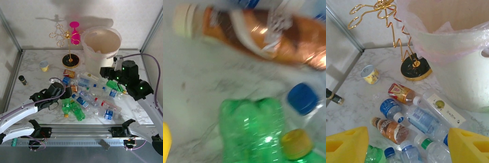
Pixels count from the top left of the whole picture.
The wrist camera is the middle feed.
**Question:** Tell me whether the jaws would still fall short of the green bottle located at <249, 146> once pushed 0.07 metres along their axis. True or false?
**Answer:** False.

**Question:** how much further forward from the fingertips to the brown-labelled bottle located at <268, 39>
**Answer:** About 0.096 metres.

**Question:** Is it an upward or downward move in the gripper's image to point at the green bottle located at <249, 146>?
**Answer:** Down.

**Question:** How much should the claw move across and up or down to aim at the brown-labelled bottle located at <268, 39>?
**Answer:** 0.007 metres right; 0.019 metres up.

